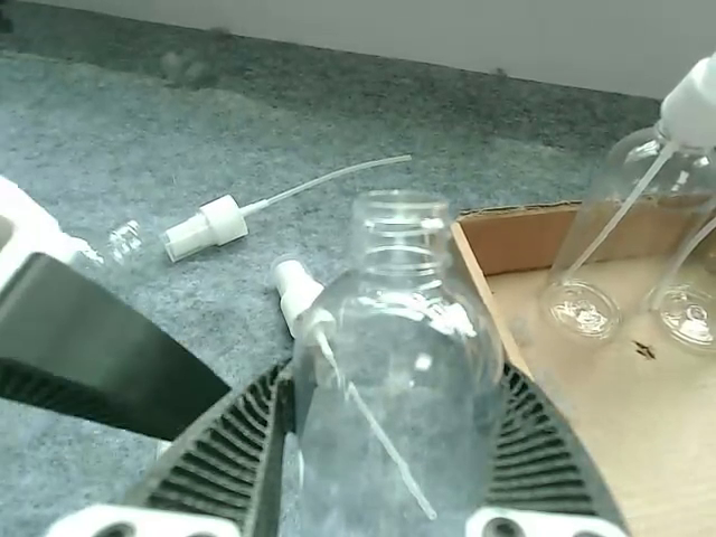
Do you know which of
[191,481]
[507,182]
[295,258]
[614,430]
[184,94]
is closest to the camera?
[191,481]

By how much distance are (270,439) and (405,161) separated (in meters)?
0.259

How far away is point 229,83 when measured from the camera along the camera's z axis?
391 mm

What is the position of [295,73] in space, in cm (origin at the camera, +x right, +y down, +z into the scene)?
(-6.0, -15.7, 40.6)

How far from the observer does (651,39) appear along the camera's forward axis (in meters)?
0.372

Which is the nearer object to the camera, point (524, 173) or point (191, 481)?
point (191, 481)

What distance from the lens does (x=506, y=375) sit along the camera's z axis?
118 millimetres

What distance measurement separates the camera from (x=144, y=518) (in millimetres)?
70

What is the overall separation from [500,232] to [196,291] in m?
0.151

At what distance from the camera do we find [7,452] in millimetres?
192

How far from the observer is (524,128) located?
1.195ft

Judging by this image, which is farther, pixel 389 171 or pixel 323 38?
pixel 323 38

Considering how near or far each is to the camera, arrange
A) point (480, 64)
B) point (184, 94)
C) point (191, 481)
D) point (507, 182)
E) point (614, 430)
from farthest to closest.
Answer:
point (480, 64), point (184, 94), point (507, 182), point (614, 430), point (191, 481)

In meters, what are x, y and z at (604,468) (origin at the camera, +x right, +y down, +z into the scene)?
(0.090, 0.077, 0.196)

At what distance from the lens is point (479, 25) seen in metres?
0.396

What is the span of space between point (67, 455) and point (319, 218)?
164 millimetres

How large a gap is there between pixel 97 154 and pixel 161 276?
12.2cm

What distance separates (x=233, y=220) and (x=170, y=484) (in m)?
0.193

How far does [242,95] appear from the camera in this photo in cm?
37.9

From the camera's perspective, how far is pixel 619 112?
383 millimetres

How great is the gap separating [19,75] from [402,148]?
30.2 cm

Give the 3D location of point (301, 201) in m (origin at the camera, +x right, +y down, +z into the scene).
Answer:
(-0.041, -0.040, 0.299)

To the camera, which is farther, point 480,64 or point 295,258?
point 480,64
